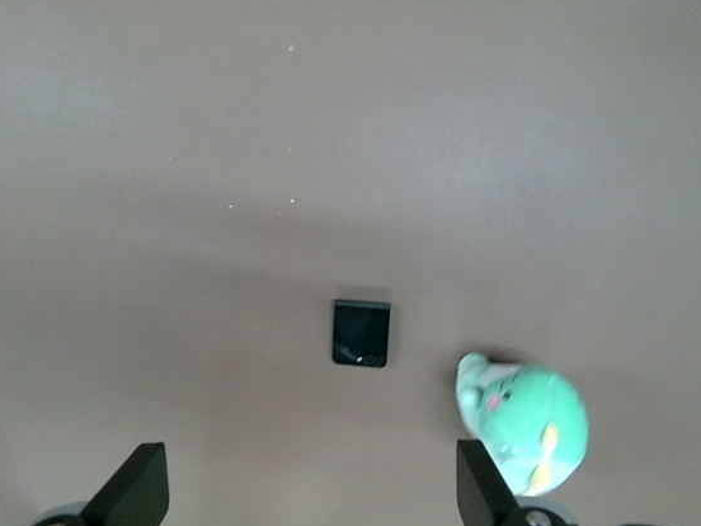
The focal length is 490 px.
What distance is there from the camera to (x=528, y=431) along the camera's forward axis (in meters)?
0.452

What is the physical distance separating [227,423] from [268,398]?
72mm

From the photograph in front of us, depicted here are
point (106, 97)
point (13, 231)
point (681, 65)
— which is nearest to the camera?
point (681, 65)

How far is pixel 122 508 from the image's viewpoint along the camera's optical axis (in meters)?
0.117

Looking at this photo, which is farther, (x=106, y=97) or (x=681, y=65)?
(x=106, y=97)

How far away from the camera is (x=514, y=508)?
111mm

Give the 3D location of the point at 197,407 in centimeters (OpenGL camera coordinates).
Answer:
(-21.4, -20.1, -67.8)

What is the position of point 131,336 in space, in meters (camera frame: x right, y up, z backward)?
(-0.304, -0.101, -0.673)

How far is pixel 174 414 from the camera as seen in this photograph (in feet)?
2.243

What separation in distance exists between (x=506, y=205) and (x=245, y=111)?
0.339m

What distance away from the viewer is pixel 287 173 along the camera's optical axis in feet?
2.023

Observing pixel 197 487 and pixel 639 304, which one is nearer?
pixel 639 304

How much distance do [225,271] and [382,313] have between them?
213 millimetres

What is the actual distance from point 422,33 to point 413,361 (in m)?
0.399

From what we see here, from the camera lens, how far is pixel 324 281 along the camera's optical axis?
633 mm

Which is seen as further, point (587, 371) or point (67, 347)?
point (67, 347)

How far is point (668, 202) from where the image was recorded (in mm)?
574

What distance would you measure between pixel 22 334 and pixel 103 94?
0.360m

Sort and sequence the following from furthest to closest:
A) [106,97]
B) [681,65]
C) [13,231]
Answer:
[13,231]
[106,97]
[681,65]

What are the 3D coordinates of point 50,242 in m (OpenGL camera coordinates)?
(-0.412, 0.029, -0.665)

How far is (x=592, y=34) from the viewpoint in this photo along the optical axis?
0.556m

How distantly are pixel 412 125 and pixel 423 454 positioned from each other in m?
0.426

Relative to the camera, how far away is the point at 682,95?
55.6 cm
